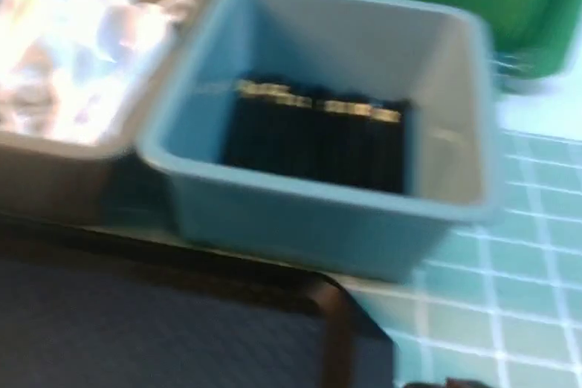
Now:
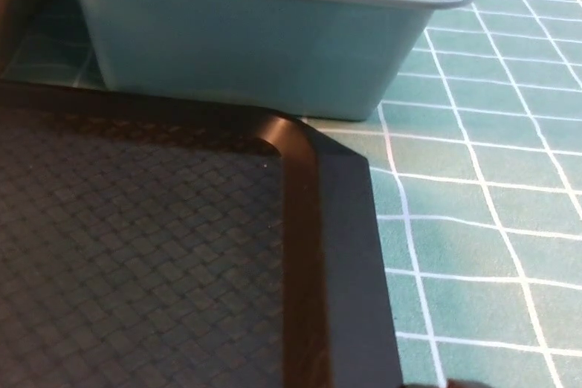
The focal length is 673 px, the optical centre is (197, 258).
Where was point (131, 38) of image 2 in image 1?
[204, 208]
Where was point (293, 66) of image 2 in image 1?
[340, 240]
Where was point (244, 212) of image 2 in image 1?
[288, 375]
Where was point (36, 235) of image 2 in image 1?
[115, 387]
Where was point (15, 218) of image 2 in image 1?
[98, 370]
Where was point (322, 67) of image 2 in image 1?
[366, 243]
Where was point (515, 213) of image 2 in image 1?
out of view
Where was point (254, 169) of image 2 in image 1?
[300, 331]
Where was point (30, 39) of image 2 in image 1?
[117, 178]
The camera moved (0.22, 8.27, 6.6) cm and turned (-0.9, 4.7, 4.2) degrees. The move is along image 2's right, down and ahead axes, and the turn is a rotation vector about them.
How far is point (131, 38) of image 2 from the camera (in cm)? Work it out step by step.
In image 1: (204, 208)
Lens distortion: small
Without the rotation = (204, 208) rotated by (0.9, -4.7, -4.2) degrees = (145, 199)
Shift in y = 199 - 38 = 161 px
Pixels from centre = 199 - 258 = -59 px
Depth = (focal length · move down - pixels from centre · move ahead) / shift = (673 · 8.27 - (-59) · 6.6) / 161 = (5565.71 - (-389.4)) / 161 = 5955.11 / 161 = 37.0 cm
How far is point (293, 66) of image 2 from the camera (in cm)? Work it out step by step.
In image 1: (340, 240)
Lens distortion: small
Without the rotation = (340, 240) rotated by (0.9, -4.7, -4.2) degrees = (281, 221)
Shift in y = 221 - 66 = 155 px
Pixels from centre = 221 - 258 = -37 px
Depth = (focal length · move down - pixels from centre · move ahead) / shift = (673 · 8.27 - (-37) · 6.6) / 155 = (5565.71 - (-244.2)) / 155 = 5809.91 / 155 = 37.5 cm
